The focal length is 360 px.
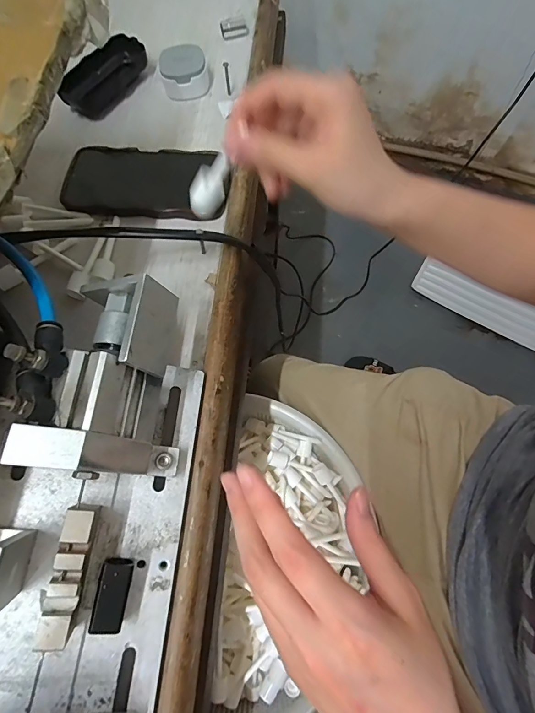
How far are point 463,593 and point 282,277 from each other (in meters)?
0.824

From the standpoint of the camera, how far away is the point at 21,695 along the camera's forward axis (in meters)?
0.207

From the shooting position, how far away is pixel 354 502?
0.638 ft

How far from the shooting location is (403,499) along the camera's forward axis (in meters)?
0.410

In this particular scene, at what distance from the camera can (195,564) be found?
0.256m

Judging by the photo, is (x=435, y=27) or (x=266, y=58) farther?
(x=435, y=27)

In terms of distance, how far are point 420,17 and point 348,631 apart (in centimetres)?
125.7

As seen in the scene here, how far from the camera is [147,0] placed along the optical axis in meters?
0.480

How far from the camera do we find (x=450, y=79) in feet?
3.236

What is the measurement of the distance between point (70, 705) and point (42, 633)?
63mm

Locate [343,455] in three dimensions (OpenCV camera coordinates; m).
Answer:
(0.092, 0.121, 0.441)

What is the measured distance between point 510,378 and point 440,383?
0.664 m

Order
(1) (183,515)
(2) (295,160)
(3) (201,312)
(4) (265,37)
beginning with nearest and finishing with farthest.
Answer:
(2) (295,160) → (1) (183,515) → (3) (201,312) → (4) (265,37)

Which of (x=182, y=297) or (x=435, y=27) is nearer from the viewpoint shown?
(x=182, y=297)

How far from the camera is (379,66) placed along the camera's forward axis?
106.0 centimetres

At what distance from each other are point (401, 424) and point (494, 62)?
3.404ft

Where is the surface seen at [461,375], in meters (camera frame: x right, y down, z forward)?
(0.544, 0.053, 1.013)

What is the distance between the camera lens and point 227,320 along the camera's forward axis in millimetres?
318

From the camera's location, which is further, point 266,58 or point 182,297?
point 266,58

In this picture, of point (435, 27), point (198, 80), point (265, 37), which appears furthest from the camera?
point (435, 27)

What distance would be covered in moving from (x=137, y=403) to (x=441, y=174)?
1.362 meters

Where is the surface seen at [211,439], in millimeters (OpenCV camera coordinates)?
(-44, 65, 285)

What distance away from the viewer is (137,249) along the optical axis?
34.6 cm
